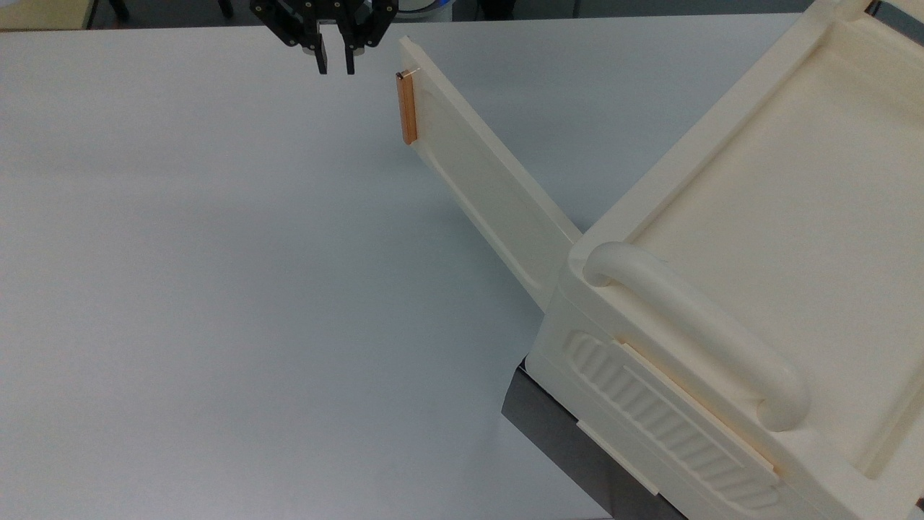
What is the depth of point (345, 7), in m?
0.579
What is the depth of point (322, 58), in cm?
65.1
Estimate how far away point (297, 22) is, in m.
0.625
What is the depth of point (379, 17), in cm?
59.7
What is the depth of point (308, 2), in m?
0.568
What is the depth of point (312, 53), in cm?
64.5
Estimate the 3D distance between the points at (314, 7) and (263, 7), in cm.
4.8
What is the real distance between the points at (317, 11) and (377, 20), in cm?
5.5
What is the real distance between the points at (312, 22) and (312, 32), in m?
0.013
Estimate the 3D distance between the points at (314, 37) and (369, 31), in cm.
5.4
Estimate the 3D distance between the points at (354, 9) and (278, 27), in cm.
7.6
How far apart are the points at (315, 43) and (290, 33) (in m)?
0.025
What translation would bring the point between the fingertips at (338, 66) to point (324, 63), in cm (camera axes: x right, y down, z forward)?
-1.2, 0.2, -1.3
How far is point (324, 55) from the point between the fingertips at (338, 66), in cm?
1.8
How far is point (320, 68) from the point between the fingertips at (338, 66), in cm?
2.1
